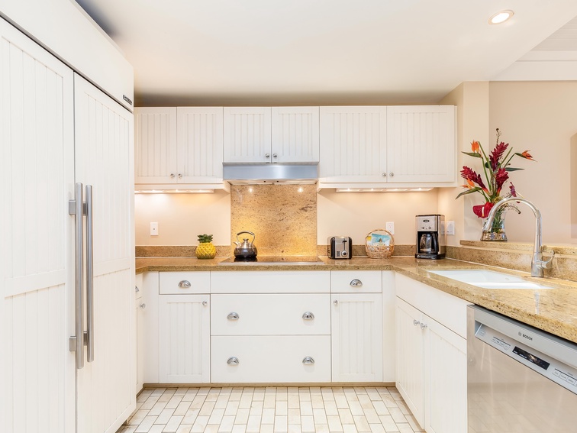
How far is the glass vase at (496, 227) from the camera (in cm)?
231.4
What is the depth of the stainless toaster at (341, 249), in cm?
281.1
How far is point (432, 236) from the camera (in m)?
2.717
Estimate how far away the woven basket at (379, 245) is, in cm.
285.5
